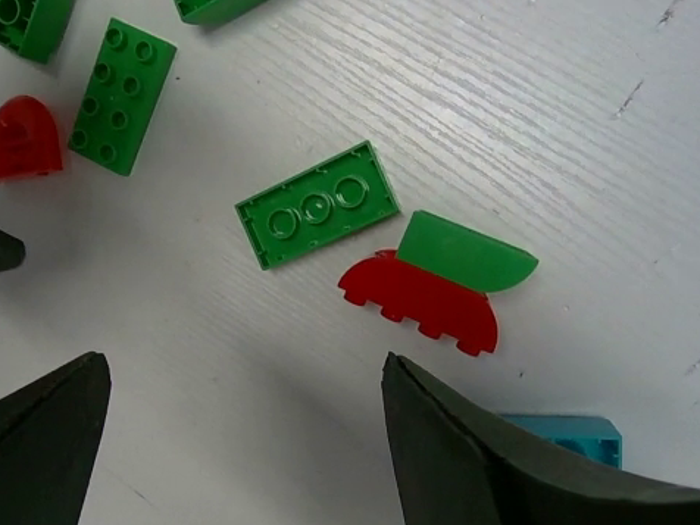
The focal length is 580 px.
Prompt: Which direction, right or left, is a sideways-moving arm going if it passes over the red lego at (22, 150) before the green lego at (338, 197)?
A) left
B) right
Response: B

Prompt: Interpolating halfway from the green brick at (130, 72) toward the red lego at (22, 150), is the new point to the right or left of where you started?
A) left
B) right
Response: A

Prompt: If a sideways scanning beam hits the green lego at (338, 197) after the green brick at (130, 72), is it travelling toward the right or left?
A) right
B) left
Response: A

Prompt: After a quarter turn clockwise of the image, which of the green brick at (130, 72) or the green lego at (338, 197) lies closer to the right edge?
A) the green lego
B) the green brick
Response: B

